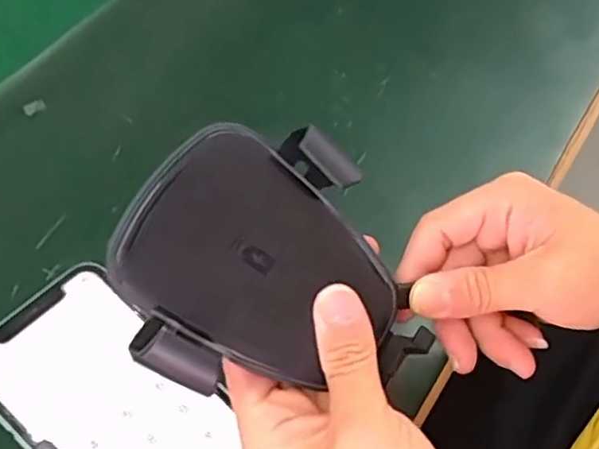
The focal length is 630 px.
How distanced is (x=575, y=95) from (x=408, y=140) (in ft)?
0.393

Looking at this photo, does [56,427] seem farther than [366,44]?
No

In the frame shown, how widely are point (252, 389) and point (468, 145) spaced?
0.811 feet

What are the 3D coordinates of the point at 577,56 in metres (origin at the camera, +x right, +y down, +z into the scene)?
(0.195, -0.118, 0.424)

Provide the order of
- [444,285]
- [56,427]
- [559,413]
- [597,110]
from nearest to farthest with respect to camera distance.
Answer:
1. [444,285]
2. [56,427]
3. [597,110]
4. [559,413]

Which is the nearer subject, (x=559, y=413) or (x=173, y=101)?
(x=173, y=101)

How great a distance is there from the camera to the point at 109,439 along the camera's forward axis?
0.962ft

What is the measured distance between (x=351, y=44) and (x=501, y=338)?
266 millimetres

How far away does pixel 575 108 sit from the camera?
1.336 feet

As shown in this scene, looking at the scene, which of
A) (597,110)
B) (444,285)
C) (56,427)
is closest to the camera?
(444,285)

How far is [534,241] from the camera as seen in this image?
0.246 m

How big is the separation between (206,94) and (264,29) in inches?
2.80

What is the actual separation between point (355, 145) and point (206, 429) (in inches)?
7.92

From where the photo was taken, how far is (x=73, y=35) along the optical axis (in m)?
0.458

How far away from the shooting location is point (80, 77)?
447 millimetres

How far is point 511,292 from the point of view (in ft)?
0.786

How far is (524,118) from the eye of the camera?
16.16 inches

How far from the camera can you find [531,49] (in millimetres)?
435

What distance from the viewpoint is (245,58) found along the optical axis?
17.81 inches

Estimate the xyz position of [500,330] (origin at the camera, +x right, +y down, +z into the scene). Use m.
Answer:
(0.086, 0.046, 0.258)

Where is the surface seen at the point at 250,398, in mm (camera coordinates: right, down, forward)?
(-17, 63, 231)

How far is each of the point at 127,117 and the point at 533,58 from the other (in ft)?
0.916

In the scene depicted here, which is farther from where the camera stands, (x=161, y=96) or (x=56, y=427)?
(x=161, y=96)
